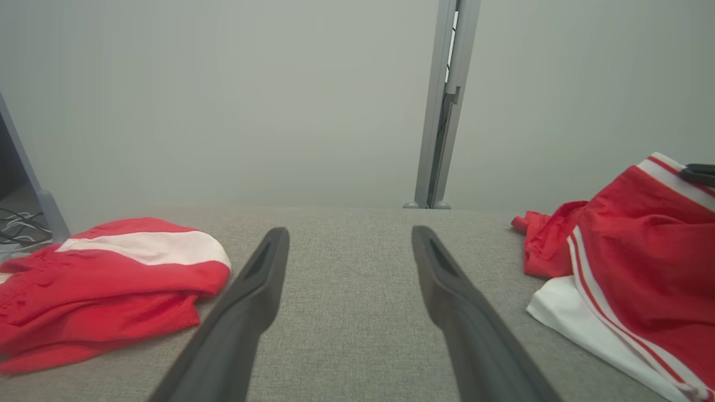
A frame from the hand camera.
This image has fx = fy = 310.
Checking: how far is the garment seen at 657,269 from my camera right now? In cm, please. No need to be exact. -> About 23 centimeters.
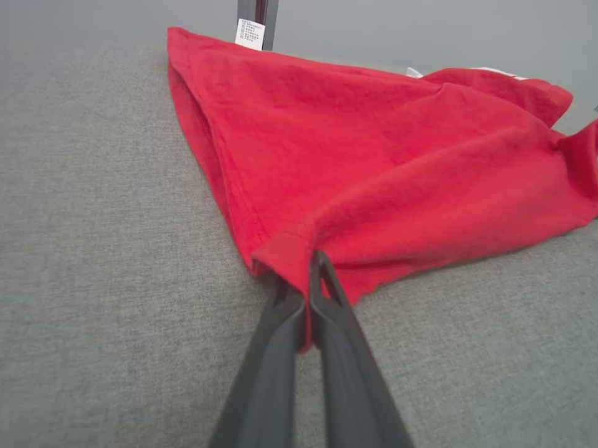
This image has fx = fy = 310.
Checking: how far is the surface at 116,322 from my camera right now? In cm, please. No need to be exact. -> About 12 centimeters.
